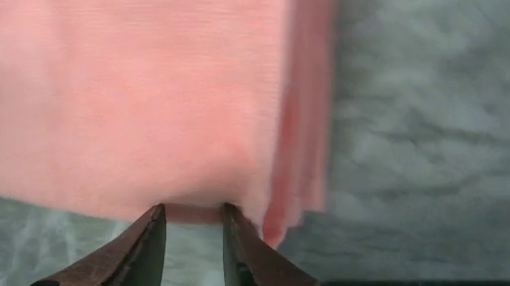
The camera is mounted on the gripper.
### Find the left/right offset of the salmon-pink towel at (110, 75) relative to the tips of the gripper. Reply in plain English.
The TCP must translate sideways to align with the salmon-pink towel at (110, 75), by 3.3 centimeters to the left.

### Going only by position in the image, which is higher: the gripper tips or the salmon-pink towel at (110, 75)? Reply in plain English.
The salmon-pink towel at (110, 75) is higher in the image.

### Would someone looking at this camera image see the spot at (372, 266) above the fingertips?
No.

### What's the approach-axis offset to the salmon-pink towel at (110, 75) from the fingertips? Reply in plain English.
In the pointing direction, the distance still to close between the jaws and the salmon-pink towel at (110, 75) is 4.3 centimeters.

